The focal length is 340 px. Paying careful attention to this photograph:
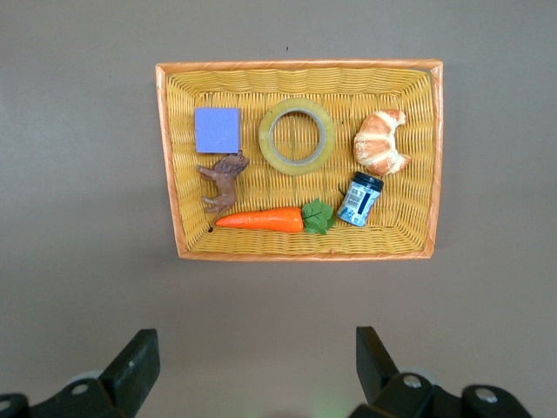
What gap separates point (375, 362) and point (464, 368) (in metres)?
0.637

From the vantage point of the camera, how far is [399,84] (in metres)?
0.485

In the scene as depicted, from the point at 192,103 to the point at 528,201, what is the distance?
565 millimetres

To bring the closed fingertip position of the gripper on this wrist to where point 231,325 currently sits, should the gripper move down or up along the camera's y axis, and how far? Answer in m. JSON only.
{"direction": "down", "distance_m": 0.147}

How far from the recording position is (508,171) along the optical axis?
21.32 inches

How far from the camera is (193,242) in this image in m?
0.523

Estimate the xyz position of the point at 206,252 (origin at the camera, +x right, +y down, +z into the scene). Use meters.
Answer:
(-0.112, 0.064, 0.514)

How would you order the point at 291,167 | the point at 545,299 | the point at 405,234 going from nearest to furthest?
the point at 291,167 → the point at 405,234 → the point at 545,299

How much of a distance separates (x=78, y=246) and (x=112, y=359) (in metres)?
0.223

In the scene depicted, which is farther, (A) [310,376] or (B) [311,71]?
(A) [310,376]

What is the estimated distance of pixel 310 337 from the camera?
23.97 inches

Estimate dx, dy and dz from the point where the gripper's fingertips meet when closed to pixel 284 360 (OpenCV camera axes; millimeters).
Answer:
(18, 216, 456)

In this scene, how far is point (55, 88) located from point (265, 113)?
33.1 cm

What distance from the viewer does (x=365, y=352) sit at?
131mm

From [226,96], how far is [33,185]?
1.170 ft

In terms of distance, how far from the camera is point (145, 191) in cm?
55.5

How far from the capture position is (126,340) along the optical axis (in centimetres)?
61.3

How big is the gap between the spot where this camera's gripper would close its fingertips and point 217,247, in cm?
36.8

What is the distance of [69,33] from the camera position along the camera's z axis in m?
0.504

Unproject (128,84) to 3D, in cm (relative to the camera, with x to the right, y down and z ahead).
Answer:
(-23.6, -19.6, 51.9)

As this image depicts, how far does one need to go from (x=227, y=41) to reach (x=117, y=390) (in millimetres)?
503

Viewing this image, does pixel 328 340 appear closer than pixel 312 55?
No

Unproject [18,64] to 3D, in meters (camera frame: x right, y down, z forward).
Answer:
(-0.403, -0.225, 0.514)

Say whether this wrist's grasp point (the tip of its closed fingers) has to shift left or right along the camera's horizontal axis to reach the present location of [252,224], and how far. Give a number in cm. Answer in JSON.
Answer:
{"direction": "left", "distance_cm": 3.3}

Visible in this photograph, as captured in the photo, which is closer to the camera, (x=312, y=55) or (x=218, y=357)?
(x=312, y=55)

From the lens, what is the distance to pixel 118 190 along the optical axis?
555 mm

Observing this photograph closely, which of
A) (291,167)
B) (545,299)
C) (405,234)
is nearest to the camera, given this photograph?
(291,167)
